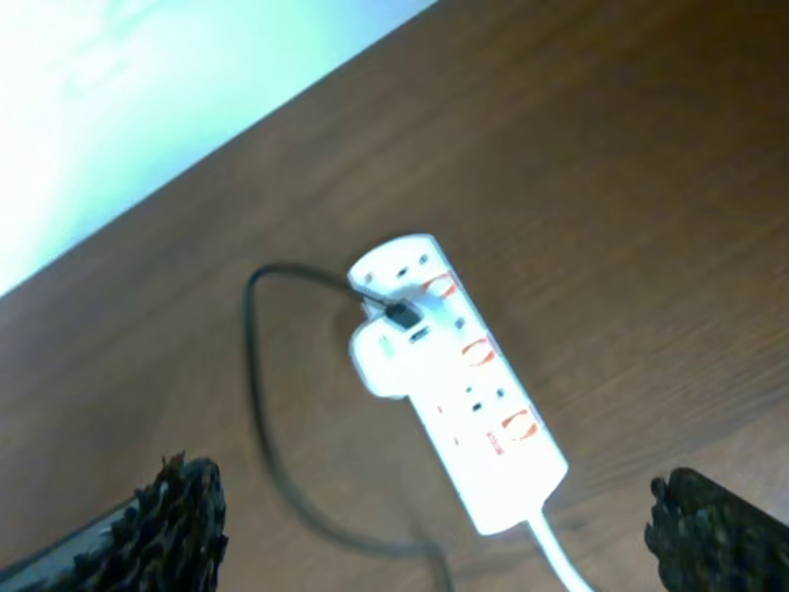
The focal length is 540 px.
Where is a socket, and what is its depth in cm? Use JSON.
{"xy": [439, 364], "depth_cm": 34.4}
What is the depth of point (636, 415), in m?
0.35
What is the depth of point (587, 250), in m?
0.38
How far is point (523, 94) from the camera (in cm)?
43.5
